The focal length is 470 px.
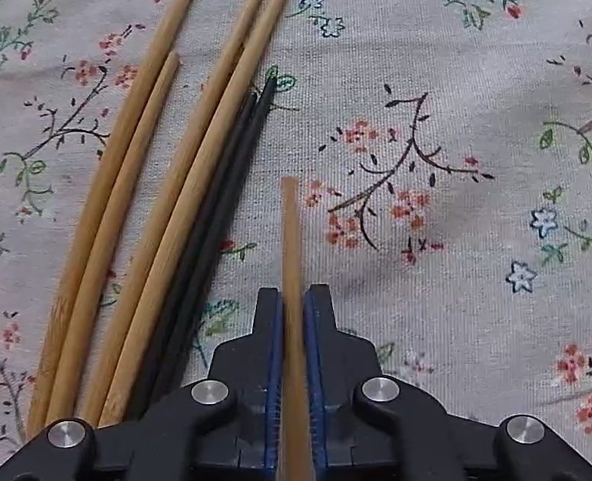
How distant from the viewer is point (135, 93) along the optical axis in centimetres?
15.1

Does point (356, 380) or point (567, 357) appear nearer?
point (356, 380)

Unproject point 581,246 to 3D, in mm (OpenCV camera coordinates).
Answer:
(86, 4, 122)

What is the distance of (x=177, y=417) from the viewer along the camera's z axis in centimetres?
7.5

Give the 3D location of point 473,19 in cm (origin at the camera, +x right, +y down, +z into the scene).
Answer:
(6.4, -7.6, 14.2)

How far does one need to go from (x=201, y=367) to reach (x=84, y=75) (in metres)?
0.12

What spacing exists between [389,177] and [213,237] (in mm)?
56

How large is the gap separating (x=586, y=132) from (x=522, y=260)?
5.0 cm

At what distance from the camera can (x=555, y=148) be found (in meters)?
0.13

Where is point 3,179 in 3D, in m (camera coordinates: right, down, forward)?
(-0.117, -0.021, 0.159)

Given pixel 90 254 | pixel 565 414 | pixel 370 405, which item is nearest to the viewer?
pixel 370 405

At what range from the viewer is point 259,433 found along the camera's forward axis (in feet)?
0.25

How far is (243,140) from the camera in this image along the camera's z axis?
0.473 feet

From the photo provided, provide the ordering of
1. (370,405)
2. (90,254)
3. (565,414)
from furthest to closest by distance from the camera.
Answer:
1. (90,254)
2. (565,414)
3. (370,405)

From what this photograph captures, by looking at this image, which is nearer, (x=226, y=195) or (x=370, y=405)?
(x=370, y=405)

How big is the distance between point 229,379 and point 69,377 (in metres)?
0.08

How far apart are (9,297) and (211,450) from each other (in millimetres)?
119

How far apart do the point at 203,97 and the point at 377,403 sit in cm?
11.2

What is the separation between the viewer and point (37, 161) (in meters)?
0.16

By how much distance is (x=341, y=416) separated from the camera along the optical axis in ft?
0.26

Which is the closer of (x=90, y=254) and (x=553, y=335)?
(x=553, y=335)

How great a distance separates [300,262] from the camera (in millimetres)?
134

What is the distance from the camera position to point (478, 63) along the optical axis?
0.453ft
